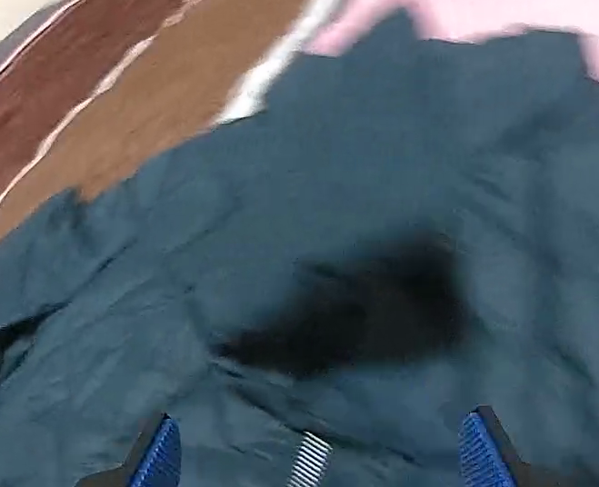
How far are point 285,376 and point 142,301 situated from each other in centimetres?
10.7

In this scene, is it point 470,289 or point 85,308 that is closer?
point 470,289

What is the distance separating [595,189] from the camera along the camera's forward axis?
0.781 ft

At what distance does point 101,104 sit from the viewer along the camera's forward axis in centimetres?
66.1

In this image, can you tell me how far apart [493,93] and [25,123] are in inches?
26.48

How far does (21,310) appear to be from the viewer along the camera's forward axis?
345 millimetres

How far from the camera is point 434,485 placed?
0.659 feet

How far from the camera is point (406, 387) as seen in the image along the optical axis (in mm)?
222

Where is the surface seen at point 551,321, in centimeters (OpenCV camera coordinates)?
(10.0, 3.0, 20.6)

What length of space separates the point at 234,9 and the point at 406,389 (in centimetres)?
66.3

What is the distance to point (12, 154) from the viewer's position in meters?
0.676

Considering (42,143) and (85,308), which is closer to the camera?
(85,308)

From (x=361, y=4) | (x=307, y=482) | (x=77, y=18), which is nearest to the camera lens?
(x=307, y=482)

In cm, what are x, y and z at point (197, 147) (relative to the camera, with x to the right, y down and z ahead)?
(-7.5, -7.2, 40.7)

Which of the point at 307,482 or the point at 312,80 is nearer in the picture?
the point at 307,482

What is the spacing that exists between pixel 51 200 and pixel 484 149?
0.325m

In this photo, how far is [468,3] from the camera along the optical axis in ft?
1.660

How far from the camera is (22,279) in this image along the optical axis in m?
0.365

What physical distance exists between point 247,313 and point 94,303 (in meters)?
0.114

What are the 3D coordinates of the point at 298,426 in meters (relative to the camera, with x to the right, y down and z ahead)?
(-0.001, 0.080, 0.238)

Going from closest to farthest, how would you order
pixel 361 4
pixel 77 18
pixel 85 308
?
pixel 85 308
pixel 361 4
pixel 77 18

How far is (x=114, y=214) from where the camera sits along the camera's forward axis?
0.366 metres

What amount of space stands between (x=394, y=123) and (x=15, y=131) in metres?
0.628
